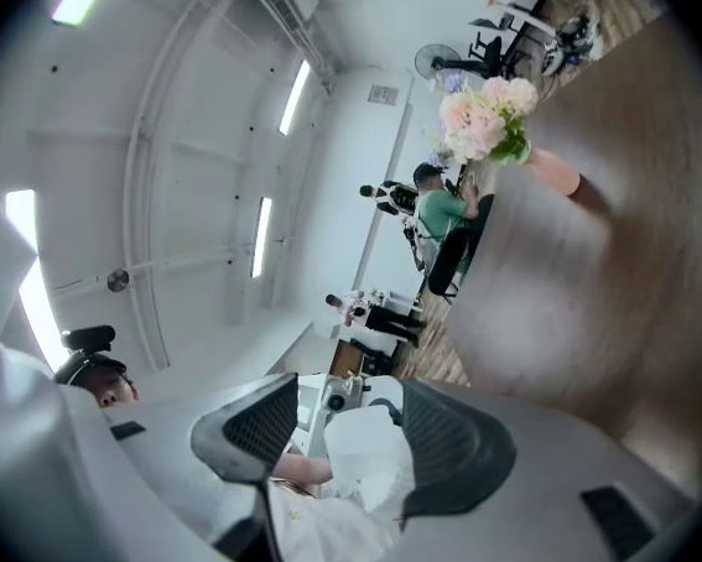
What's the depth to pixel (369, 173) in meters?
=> Its depth is about 3.13 meters.
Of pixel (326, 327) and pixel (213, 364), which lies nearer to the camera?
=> Pixel (213, 364) is in front.
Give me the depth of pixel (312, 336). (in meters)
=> It's 4.00 meters away.
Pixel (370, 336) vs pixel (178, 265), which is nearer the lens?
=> It looks like pixel (178, 265) is nearer.
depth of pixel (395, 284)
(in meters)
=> About 3.64 meters from the camera.
